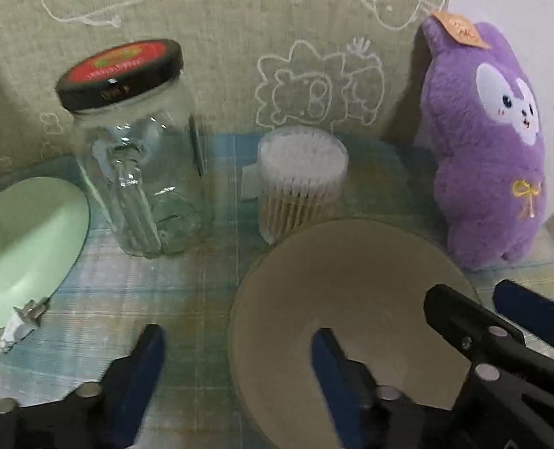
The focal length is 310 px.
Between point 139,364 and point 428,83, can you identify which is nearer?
point 139,364

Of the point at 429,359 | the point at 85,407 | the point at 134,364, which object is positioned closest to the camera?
the point at 85,407

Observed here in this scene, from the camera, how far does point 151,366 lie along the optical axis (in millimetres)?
88

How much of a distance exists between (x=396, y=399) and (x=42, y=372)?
8.50 inches

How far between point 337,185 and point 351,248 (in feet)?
0.15

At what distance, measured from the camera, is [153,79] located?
12.3cm

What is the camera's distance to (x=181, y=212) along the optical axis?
0.604ft

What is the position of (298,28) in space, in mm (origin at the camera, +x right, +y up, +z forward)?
(24, 166, 220)

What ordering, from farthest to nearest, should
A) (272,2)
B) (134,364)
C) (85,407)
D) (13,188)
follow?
(13,188) → (272,2) → (134,364) → (85,407)

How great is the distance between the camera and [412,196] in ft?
0.89

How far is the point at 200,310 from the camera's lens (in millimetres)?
191

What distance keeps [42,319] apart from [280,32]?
300 millimetres

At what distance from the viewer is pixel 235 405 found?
153mm

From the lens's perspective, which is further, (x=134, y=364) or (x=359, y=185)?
(x=359, y=185)

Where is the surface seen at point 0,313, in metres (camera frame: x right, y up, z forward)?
(-0.214, -0.066, 0.157)

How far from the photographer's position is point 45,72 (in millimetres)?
202

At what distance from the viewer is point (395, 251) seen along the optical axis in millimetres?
152

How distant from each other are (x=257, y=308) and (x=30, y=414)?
0.320 ft

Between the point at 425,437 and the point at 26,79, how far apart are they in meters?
0.38

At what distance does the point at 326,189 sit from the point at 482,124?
0.458ft

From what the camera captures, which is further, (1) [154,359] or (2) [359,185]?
(2) [359,185]

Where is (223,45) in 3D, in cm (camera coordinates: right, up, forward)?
(-4.0, 15.4, 22.6)

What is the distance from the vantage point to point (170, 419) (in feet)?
0.47
